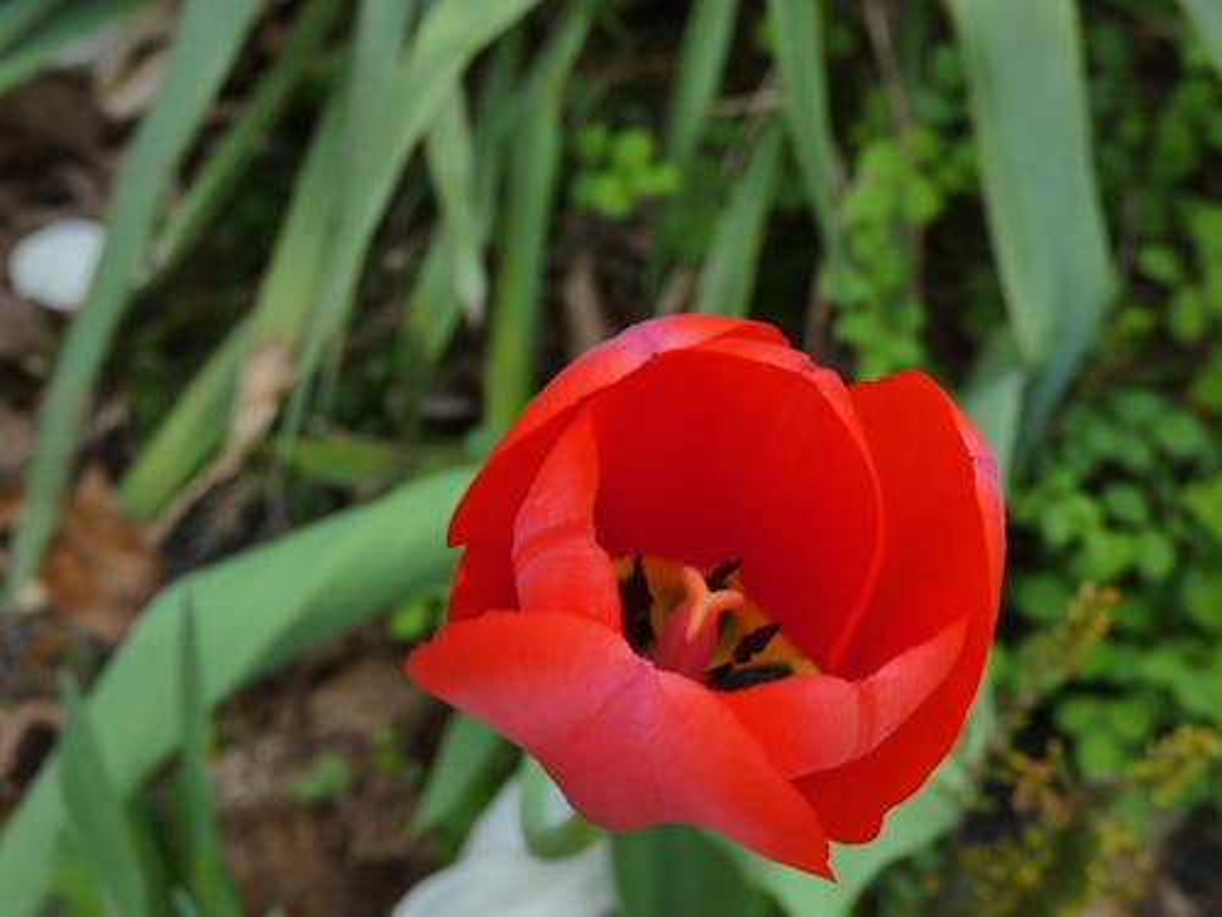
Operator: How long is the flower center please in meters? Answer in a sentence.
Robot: I'd guess 0.028 m.
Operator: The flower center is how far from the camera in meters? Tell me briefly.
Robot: Close to 0.364 m.
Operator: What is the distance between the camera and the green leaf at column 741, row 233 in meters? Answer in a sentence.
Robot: The camera is 0.582 m from the green leaf at column 741, row 233.
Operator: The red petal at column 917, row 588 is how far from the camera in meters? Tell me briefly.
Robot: Close to 0.346 m.
